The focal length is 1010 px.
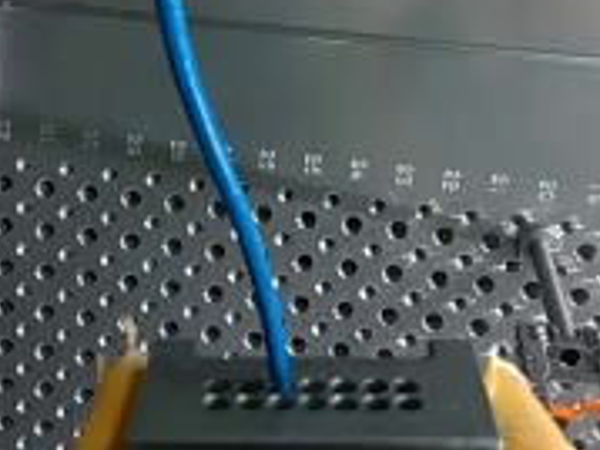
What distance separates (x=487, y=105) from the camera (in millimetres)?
417

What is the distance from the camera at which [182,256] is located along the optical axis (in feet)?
1.49

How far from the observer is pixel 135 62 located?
1.421ft

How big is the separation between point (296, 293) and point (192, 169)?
0.236ft

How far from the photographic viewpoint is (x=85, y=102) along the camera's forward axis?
44.1 centimetres

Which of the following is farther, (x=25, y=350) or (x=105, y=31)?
(x=25, y=350)

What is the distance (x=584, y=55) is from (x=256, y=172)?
0.14 meters

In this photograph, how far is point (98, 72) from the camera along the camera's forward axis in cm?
43.7

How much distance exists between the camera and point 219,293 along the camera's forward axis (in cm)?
46.1

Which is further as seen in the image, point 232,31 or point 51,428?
point 51,428

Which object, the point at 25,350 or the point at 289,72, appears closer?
the point at 289,72

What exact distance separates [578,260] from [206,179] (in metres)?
0.16

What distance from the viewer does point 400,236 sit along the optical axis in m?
0.44

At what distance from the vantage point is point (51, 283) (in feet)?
1.53

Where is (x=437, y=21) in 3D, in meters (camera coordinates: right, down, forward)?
(0.056, -0.082, 0.411)

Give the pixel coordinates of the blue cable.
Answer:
(212, 139)

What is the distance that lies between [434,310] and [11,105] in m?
0.21

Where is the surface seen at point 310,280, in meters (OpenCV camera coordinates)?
(0.004, 0.025, 0.448)
